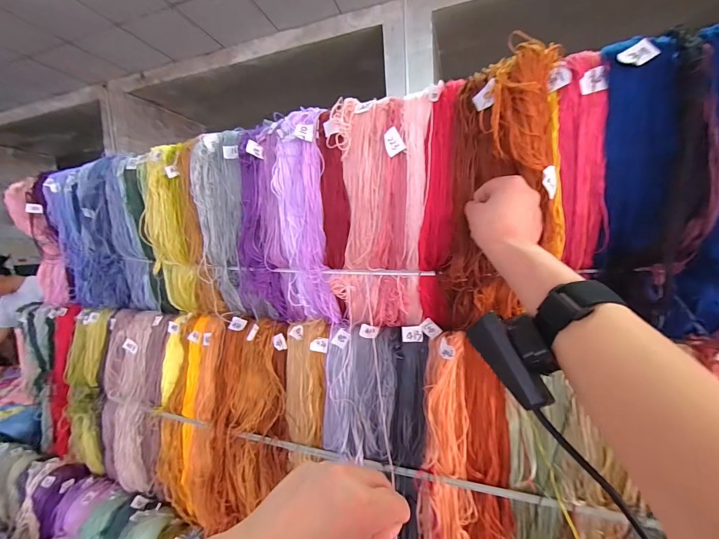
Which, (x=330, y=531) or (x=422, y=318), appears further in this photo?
(x=422, y=318)

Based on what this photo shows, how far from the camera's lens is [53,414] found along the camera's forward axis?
2.369ft

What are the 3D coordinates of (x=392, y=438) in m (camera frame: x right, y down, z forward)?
(0.043, 0.215, 0.415)

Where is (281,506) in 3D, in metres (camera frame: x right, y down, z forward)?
(-0.048, 0.144, 0.198)

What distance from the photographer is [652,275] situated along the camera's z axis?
0.333 metres

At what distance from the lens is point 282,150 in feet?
1.456

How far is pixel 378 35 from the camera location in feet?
7.966

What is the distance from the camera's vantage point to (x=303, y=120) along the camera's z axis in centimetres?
44.1

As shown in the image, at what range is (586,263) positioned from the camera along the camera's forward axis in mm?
351

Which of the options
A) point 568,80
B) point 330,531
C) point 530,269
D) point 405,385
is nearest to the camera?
point 330,531

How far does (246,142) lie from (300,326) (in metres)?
0.278

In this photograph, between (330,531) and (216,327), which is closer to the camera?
(330,531)

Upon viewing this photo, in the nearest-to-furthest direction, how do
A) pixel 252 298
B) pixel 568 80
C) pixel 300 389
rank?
pixel 568 80
pixel 300 389
pixel 252 298

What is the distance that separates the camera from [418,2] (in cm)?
228.3

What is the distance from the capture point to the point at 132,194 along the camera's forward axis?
1.946ft

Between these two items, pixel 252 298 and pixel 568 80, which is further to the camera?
pixel 252 298

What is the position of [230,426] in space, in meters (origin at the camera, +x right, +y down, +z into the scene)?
(-0.200, 0.244, 0.505)

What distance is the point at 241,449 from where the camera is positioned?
1.653ft

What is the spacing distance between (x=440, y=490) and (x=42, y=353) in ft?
3.041

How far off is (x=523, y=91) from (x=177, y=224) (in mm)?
523

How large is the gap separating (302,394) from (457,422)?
0.700 feet

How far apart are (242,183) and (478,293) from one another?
0.372 m

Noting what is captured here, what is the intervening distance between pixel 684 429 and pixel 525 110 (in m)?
0.287
